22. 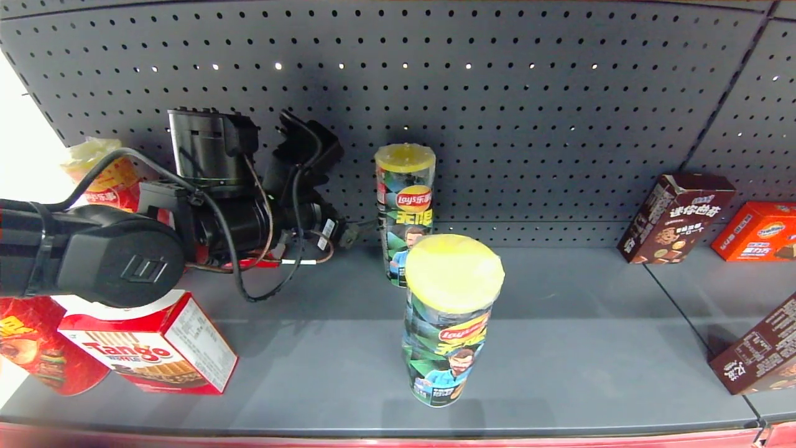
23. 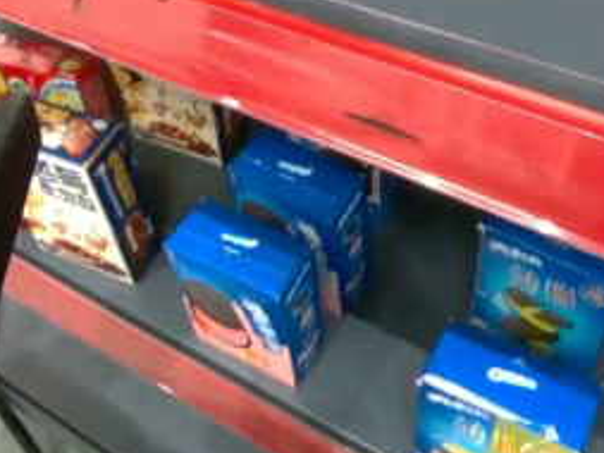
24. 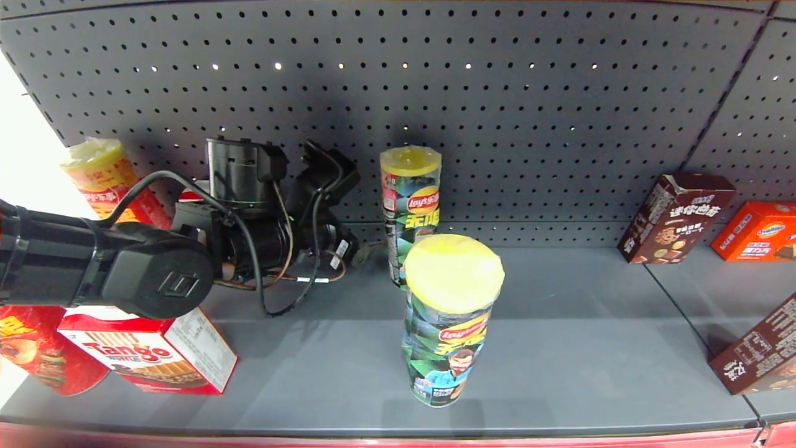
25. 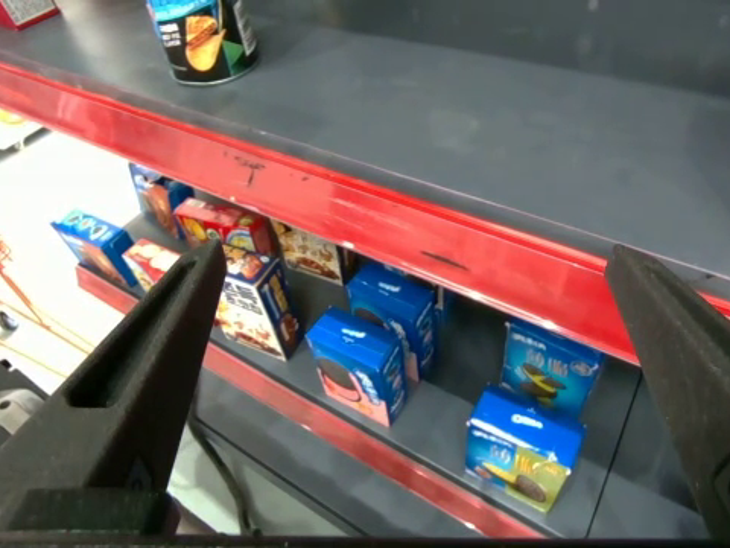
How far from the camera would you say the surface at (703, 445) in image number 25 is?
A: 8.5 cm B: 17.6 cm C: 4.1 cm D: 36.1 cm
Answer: A
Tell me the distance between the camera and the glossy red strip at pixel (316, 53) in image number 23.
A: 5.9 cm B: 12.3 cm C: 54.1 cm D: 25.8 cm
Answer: D
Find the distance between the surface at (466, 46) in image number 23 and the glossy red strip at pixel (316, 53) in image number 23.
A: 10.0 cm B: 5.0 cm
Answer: B
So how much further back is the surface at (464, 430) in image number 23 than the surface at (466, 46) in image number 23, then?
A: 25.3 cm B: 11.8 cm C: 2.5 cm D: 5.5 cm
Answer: A
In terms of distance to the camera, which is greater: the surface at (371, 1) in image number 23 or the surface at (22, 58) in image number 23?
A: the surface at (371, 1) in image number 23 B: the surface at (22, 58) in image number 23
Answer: B
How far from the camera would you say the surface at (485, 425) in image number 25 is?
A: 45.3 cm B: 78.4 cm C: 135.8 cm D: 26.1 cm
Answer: A
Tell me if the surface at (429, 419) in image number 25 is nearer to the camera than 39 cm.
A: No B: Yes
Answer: A
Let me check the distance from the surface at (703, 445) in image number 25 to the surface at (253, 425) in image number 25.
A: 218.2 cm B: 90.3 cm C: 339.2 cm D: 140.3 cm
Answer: B
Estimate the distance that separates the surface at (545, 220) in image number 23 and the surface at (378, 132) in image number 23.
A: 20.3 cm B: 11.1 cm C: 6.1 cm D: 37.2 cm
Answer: C
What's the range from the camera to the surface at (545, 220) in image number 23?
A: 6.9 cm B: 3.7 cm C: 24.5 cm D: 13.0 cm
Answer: C
